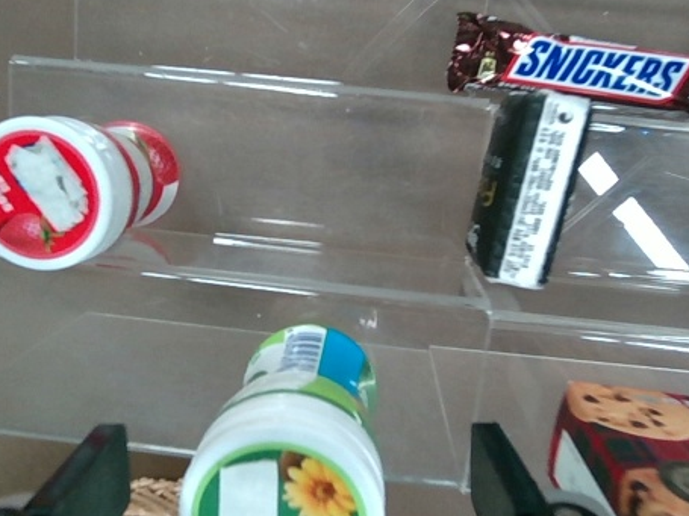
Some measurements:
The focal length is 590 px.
- closer one (the point at 420,304, the point at 288,419): The point at 288,419
- camera depth of the small dark box at 530,186: 22.2 cm
- closer: the point at 137,359 or the point at 191,41: The point at 137,359
- d(the point at 505,238, the small dark box at 530,186): 2.3 cm
- distance from camera to the point at 505,238: 23.0 cm
- Euclidean distance the point at 288,419 to the point at 462,503: 30.0 cm
- more remote of the point at 462,503 and the point at 427,345: The point at 462,503
